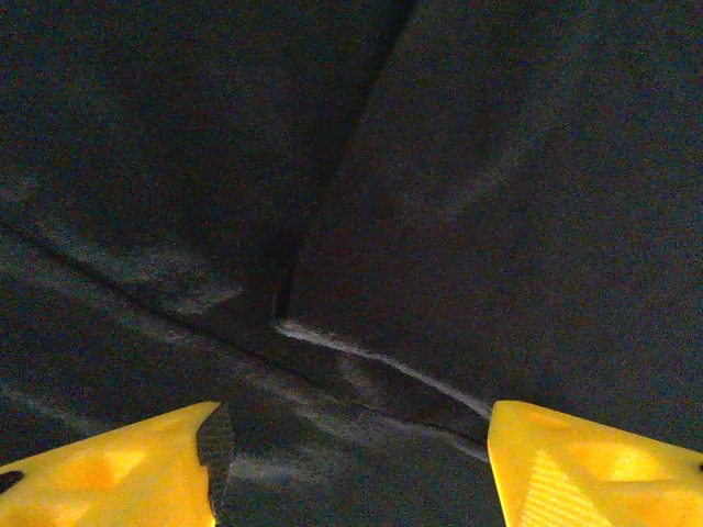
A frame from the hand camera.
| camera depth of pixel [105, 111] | 4 inches. |
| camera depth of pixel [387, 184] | 5 inches. |
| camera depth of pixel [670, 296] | 7 inches. |
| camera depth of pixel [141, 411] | 5 inches. |
